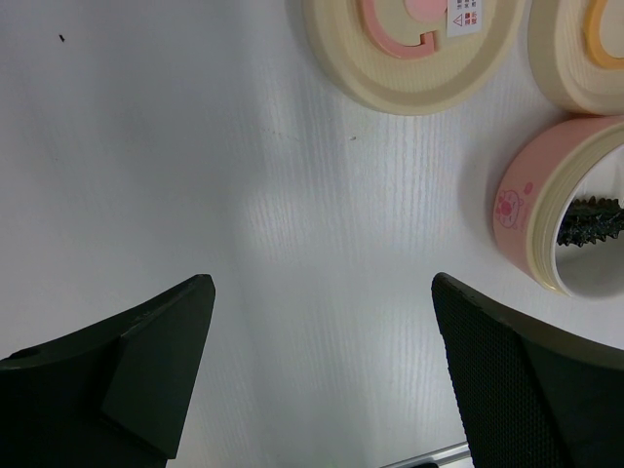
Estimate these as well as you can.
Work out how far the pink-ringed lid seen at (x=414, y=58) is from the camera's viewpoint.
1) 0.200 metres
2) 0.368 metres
1) 0.200 metres
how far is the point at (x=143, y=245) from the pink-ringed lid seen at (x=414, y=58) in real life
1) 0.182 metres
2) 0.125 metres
1) 0.182 metres
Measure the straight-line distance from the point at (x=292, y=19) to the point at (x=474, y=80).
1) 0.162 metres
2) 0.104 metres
2) 0.104 metres
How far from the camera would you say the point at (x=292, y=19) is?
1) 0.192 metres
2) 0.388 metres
1) 0.192 metres
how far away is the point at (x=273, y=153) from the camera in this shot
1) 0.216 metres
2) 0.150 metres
1) 0.216 metres
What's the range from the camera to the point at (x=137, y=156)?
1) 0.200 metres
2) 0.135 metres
1) 0.200 metres
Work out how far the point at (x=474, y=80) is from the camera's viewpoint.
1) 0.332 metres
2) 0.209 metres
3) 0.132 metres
2) 0.209 metres
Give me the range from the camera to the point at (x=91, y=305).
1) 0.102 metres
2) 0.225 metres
2) 0.225 metres
